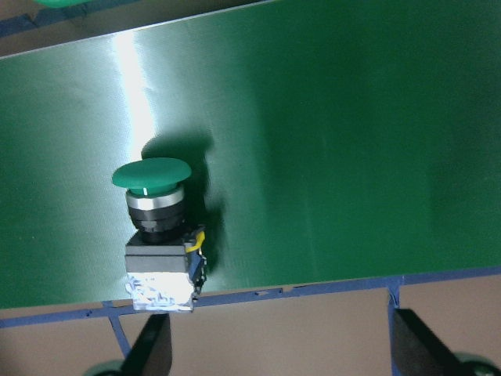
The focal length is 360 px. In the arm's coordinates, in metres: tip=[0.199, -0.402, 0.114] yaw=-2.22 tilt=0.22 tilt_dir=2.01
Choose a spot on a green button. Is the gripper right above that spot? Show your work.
Green button: at (152, 176)
Going straight down, the gripper lands at: (281, 261)
Error right in the picture: about -0.059 m
Error up in the picture: about 0.058 m
Picture right, in the arm's axes = (cos(yaw), sin(yaw)) = (cos(-2.22), sin(-2.22)) = (-0.605, -0.797)
Picture up, in the arm's axes = (-sin(yaw), cos(yaw)) = (0.797, -0.605)
Move = error right * picture right + error up * picture up = -0.059 * (-0.605, -0.797) + 0.058 * (0.797, -0.605) = (0.082, 0.012) m
Goal = tip + move = (0.199, -0.402) + (0.082, 0.012) = (0.281, -0.390) m
Length of the move = sqrt(0.082^2 + 0.012^2) = 0.083 m
Lined up (within 0.02 m)? 0.083 >= 0.02, so no
